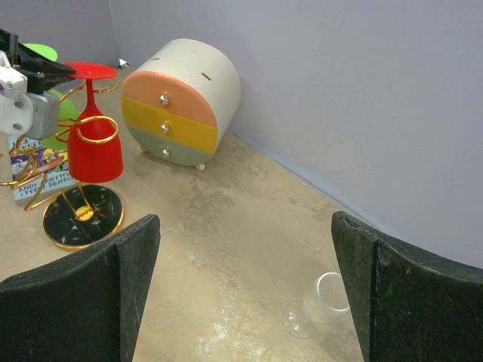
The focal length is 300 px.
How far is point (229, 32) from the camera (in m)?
0.691
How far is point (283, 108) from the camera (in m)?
0.725
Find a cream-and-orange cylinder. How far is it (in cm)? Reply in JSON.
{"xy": [179, 99], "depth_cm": 58.4}
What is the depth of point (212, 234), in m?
0.661
